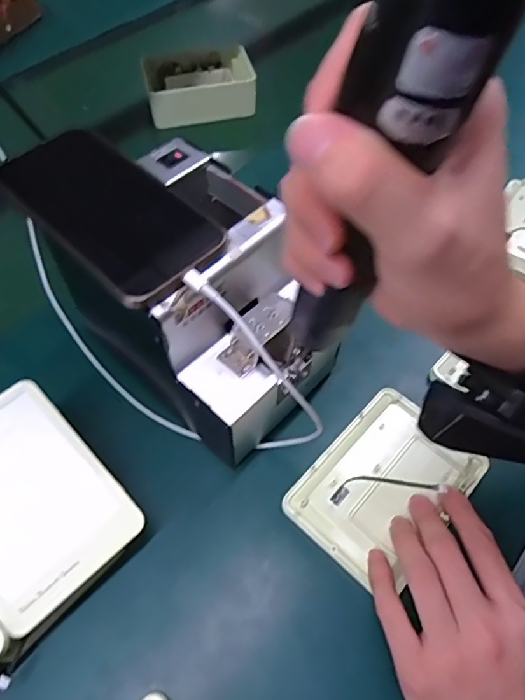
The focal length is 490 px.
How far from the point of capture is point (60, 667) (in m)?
0.305

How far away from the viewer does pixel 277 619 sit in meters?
0.326

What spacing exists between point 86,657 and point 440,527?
238mm

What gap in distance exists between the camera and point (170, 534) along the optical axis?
1.164ft

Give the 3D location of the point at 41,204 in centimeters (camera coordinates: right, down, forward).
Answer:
(-16.1, -10.6, 36.0)

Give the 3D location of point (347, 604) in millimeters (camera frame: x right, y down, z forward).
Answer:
(57, 171, 330)

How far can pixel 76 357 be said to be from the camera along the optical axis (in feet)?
1.438

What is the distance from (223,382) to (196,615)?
0.503 feet

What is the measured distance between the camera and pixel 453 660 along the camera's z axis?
0.281 metres

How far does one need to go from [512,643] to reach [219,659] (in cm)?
17.4

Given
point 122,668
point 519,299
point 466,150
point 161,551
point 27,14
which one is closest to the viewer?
point 466,150

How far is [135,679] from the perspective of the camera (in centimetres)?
30.3

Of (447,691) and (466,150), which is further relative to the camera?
(447,691)

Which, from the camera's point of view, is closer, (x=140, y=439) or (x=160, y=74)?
(x=140, y=439)

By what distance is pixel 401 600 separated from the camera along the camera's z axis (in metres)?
0.303

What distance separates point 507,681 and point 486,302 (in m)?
0.223

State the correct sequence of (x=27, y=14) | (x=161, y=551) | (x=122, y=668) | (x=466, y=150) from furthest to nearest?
(x=27, y=14) → (x=161, y=551) → (x=122, y=668) → (x=466, y=150)

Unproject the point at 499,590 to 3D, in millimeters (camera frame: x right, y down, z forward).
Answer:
(142, 145, 297)

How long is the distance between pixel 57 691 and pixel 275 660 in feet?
0.438

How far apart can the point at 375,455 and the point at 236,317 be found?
165 millimetres

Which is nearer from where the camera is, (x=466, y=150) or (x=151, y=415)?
(x=466, y=150)

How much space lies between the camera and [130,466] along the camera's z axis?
387 millimetres

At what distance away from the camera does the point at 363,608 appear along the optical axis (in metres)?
0.328
